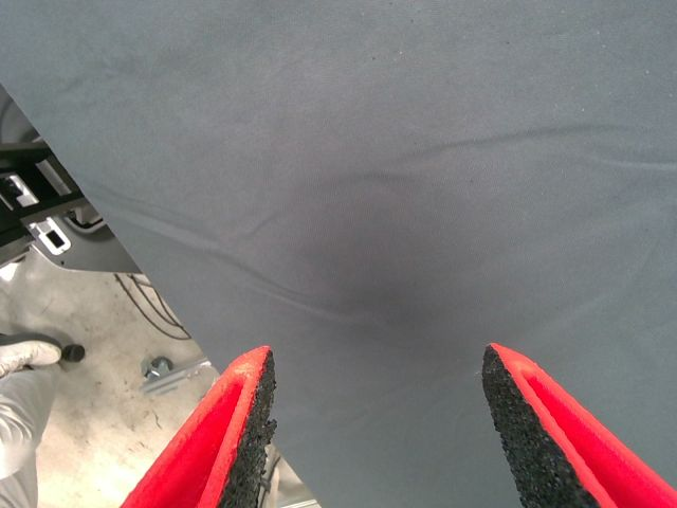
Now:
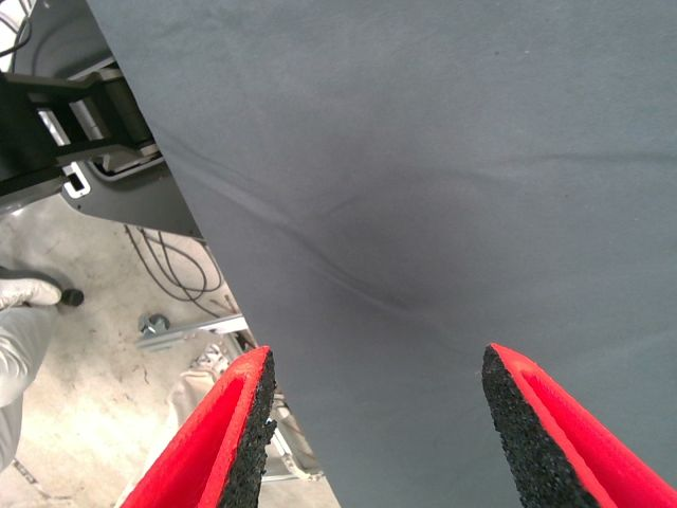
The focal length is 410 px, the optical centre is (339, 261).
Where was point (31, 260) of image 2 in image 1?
[28, 323]
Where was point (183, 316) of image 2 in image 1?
[185, 355]
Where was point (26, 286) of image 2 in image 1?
[25, 349]
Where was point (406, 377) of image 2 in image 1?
[363, 380]
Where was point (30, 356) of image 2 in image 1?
[32, 419]
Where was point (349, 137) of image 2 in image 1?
[256, 157]
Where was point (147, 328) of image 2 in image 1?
[151, 372]
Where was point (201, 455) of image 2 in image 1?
on the gripper
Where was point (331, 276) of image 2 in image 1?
[269, 293]
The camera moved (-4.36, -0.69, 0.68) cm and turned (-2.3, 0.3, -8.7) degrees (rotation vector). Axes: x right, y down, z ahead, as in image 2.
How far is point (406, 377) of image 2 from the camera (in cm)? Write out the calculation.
Match in image 1: (363, 380)
Lens distortion: small
Corrected for the turn = (363, 380) rotated by (2.3, -0.3, 8.7) degrees = (344, 364)
Shift in x = 344 - 406 = -62 px
Pixels from centre = 344 - 339 = 5 px
Depth = (focal length * move right - pixels from centre * move ahead) / shift = (410 * (-4.36) - 5 * 0.68) / (-62) = (-1787.6 - 3.4) / (-62) = -1791 / (-62) = 28.9 cm
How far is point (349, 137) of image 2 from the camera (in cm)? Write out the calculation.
Match in image 1: (256, 157)
Lens distortion: small
Corrected for the turn = (256, 157) rotated by (2.3, -0.3, 8.7) degrees = (271, 128)
Shift in x = 271 - 349 = -78 px
Pixels from centre = 271 - 339 = -68 px
Depth = (focal length * move right - pixels from centre * move ahead) / shift = (410 * (-4.36) - (-68) * 0.68) / (-78) = (-1787.6 - (-46.24)) / (-78) = -1741.36 / (-78) = 22.3 cm
